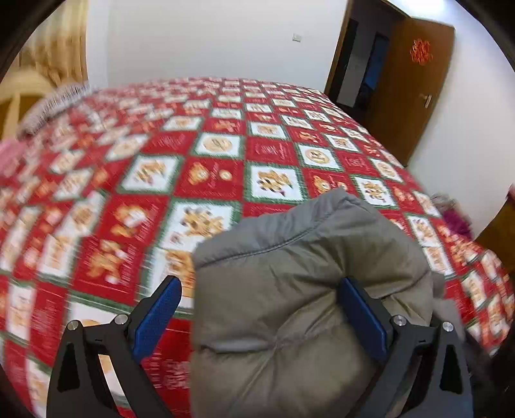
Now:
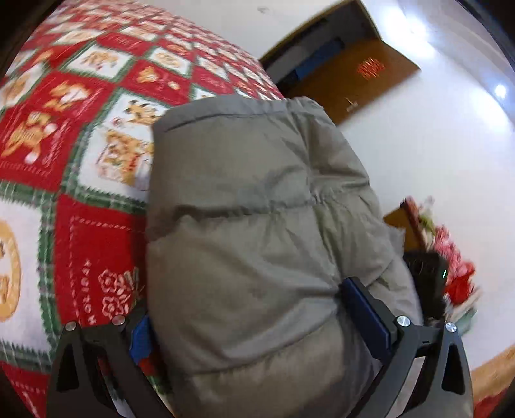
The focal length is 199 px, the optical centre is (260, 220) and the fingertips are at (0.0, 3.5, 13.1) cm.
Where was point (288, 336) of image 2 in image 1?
out of view
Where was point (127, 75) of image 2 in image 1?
[177, 181]
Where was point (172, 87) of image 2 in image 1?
[224, 178]
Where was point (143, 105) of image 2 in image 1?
[197, 211]
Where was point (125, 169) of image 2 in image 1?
[185, 283]
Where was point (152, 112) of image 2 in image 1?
[206, 217]
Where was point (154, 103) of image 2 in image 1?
[208, 205]
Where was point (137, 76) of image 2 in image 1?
[188, 179]
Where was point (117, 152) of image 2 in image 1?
[177, 269]
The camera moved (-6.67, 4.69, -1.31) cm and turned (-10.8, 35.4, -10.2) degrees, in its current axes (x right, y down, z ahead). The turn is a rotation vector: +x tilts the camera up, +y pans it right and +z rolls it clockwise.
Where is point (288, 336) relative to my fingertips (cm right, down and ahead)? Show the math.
Match in image 1: out of view, so can't triangulate
Estimated depth ≈ 6.3 cm
Right of the camera ≈ 1.0 cm
Down from the camera ≈ 4.3 cm
Offset = (right, down, depth) - fingertips = (1.0, 4.3, 6.3) - (0.0, 3.5, 13.1) = (1.0, 0.8, -6.8) cm
If I closed now, would that point be between the fingertips? no
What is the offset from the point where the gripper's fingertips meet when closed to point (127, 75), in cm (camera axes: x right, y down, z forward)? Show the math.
Match in image 1: (177, 181)
Lens distortion: too large to triangulate
Estimated depth ≈ 14.5 cm
Right of the camera ≈ -15.6 cm
Down from the camera ≈ -17.1 cm
Offset = (right, down, depth) - fingertips = (-15.6, -17.1, 14.5) - (0.0, 3.5, 13.1) = (-15.6, -20.6, 1.4) cm
If I closed now, would that point be between the fingertips? no
